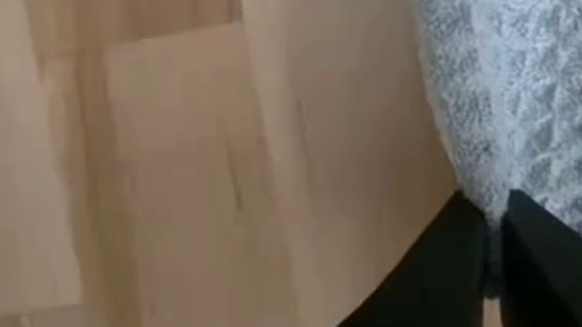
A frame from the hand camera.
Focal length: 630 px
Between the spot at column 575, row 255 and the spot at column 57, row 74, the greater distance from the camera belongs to the spot at column 57, row 74.
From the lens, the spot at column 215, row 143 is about 5.0 inches away.
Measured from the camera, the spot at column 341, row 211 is 4.8 inches away.
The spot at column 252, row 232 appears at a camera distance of 5.1 inches.
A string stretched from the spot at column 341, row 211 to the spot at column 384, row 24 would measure 1.4 inches.
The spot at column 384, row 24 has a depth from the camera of 4.5 inches.
